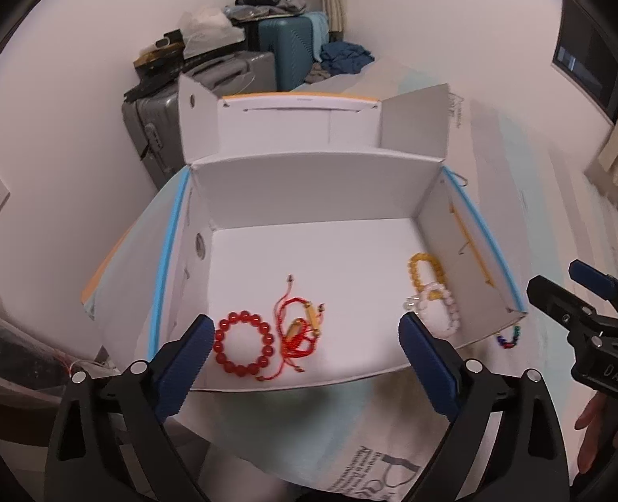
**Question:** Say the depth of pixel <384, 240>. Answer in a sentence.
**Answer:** It's roughly 35.5 cm from the lens.

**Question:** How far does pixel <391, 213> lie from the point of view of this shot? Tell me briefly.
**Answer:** Maybe 37.2 cm.

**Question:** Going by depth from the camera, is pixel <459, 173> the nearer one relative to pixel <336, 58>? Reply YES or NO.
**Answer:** YES

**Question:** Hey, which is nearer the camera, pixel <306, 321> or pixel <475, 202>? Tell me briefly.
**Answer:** Looks like pixel <306, 321>.

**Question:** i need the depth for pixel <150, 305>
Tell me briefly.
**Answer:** 28.5 cm, roughly.

